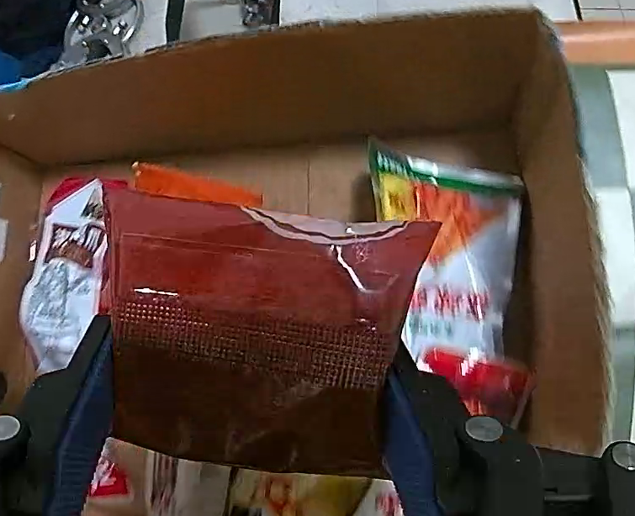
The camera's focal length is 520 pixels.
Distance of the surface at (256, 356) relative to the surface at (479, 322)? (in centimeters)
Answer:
around 16.6cm
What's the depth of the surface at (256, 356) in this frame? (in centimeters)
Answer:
around 10.0cm
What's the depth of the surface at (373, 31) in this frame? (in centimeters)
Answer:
around 18.8cm
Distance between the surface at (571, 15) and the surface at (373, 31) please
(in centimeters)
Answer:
around 52.9cm
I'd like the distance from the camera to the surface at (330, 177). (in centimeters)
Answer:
around 28.7cm
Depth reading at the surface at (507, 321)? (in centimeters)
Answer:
around 24.3cm
